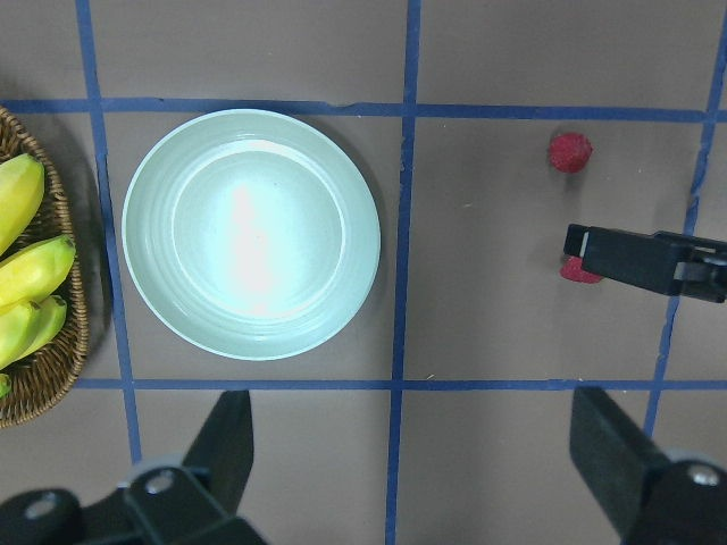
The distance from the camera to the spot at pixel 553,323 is 46.1 centimetres.
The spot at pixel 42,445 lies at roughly 48.1 centimetres from the camera.
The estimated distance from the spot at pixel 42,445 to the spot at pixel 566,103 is 53.8 centimetres.
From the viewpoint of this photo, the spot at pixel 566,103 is 40.7 centimetres away.
